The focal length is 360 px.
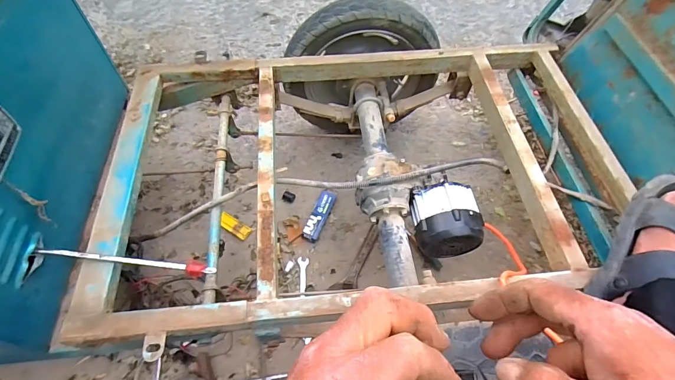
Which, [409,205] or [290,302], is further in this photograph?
[409,205]

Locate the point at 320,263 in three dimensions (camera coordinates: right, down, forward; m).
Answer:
(-0.046, 0.194, 0.954)

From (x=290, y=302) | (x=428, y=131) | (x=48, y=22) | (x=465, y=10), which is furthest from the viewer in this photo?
(x=465, y=10)

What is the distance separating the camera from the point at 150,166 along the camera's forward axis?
1.091m

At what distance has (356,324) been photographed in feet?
0.669

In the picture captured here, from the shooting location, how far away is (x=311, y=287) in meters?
0.915

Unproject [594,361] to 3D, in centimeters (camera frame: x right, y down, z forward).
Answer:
(13.3, 8.9, 18.8)

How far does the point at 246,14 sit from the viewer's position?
4.922 ft

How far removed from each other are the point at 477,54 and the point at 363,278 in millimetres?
613

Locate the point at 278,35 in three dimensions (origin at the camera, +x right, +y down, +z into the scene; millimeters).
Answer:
(-234, -615, 1440)

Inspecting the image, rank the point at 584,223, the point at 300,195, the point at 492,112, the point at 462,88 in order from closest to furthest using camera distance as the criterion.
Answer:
the point at 584,223 → the point at 492,112 → the point at 462,88 → the point at 300,195

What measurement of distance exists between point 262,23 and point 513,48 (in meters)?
1.009

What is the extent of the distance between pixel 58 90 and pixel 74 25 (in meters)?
0.139

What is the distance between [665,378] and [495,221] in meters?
0.875

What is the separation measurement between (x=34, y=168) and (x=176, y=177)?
1.654ft

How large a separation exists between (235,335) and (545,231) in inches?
27.53

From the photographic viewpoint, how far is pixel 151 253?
934 millimetres

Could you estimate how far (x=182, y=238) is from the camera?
100.4cm

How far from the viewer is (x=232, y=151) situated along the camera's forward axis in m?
1.125

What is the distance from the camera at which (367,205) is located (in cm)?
77.5

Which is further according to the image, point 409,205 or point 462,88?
point 462,88

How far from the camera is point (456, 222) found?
27.76 inches

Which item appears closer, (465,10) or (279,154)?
(279,154)
